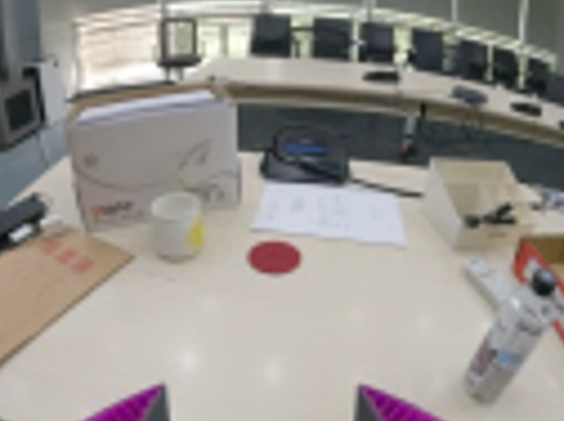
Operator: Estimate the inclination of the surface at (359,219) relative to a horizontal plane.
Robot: approx. 1°
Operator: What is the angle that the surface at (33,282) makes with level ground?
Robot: approx. 1°
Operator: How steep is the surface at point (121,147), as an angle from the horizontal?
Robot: approx. 88°
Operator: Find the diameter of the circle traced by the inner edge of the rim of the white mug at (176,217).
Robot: approx. 7.6 centimetres
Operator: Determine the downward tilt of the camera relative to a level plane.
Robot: approx. 30°
